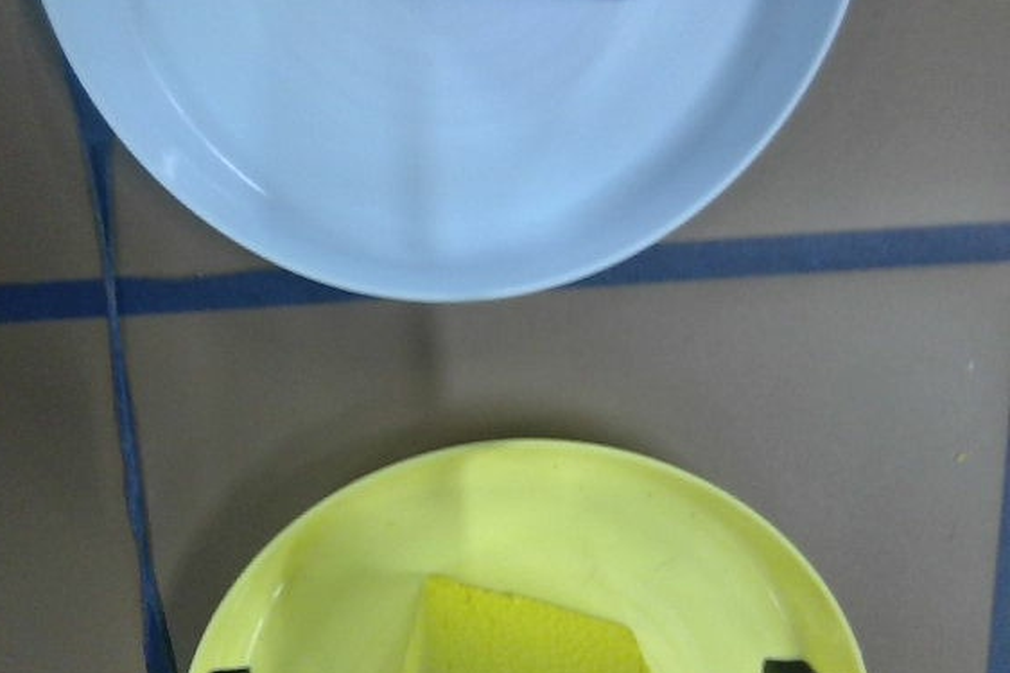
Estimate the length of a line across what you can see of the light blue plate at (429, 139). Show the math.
Real size ≈ 16.0 cm
Opposite edges: (113, 126), (779, 126)
Apparent size = 779 - 113 = 666 px
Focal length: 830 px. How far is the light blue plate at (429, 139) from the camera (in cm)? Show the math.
Depth = focal length × real size / apparent size = 830 × 16.0 / 666 = 19.9 cm
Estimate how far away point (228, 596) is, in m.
0.227
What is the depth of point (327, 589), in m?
0.237
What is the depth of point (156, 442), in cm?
23.2
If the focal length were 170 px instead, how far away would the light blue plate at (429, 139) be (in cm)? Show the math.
Depth = focal length × real size / apparent size = 170 × 16.0 / 666 = 4.1 cm
